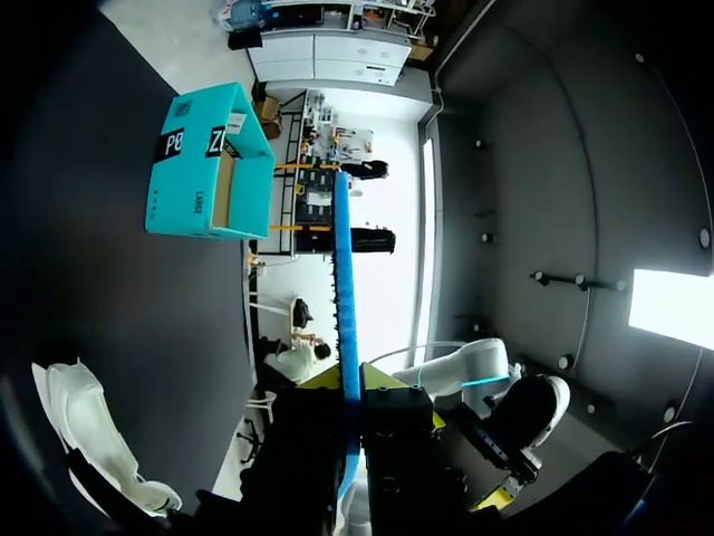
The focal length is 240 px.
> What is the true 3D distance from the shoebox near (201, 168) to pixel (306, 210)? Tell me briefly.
Somewhere around 2.51 meters.
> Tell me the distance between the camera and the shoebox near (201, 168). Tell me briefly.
Roughly 0.29 meters.
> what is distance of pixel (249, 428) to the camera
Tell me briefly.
2.54 meters or so.
